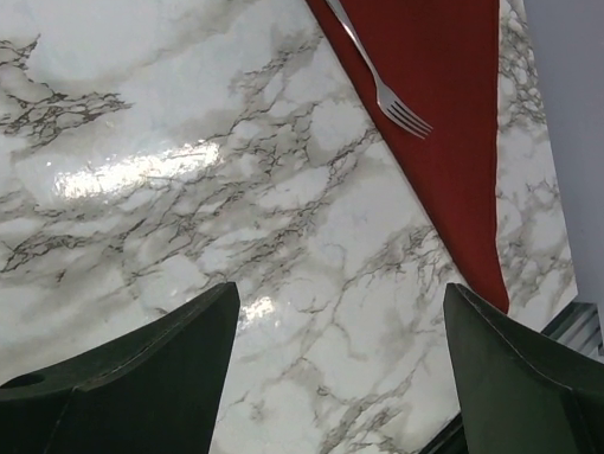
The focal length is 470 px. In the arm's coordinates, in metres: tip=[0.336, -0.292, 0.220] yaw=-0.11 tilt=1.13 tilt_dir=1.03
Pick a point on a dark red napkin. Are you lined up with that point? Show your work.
Dark red napkin: at (421, 5)
Spot straight below the gripper: (143, 287)
Gap right in the picture ≈ 0.258 m
Gap up in the picture ≈ 0.292 m
Picture right, in the arm's axes = (cos(yaw), sin(yaw)) = (cos(-0.11), sin(-0.11)) = (0.994, -0.110)
Picture up, in the arm's axes = (-sin(yaw), cos(yaw)) = (0.110, 0.994)
Move = gap right × picture right + gap up × picture up = 0.258 × (0.994, -0.110) + 0.292 × (0.110, 0.994) = (0.289, 0.262) m
Goal = tip + move = (0.336, -0.292) + (0.289, 0.262) = (0.625, -0.030) m
Distance to move = √(0.289² + 0.262²) = 0.390 m
Lined up (within 0.02 m)? 0.390 ≥ 0.02, so no
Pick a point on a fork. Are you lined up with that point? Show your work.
Fork: at (392, 106)
Spot straight below the gripper: (143, 287)
Gap right in the picture ≈ 0.218 m
Gap up in the picture ≈ 0.173 m
Picture right, in the arm's axes = (cos(yaw), sin(yaw)) = (cos(-0.11), sin(-0.11)) = (0.994, -0.110)
Picture up, in the arm's axes = (-sin(yaw), cos(yaw)) = (0.110, 0.994)
Move = gap right × picture right + gap up × picture up = 0.218 × (0.994, -0.110) + 0.173 × (0.110, 0.994) = (0.236, 0.148) m
Goal = tip + move = (0.336, -0.292) + (0.236, 0.148) = (0.572, -0.144) m
Distance to move = √(0.236² + 0.148²) = 0.279 m
Lined up (within 0.02 m)? 0.279 ≥ 0.02, so no
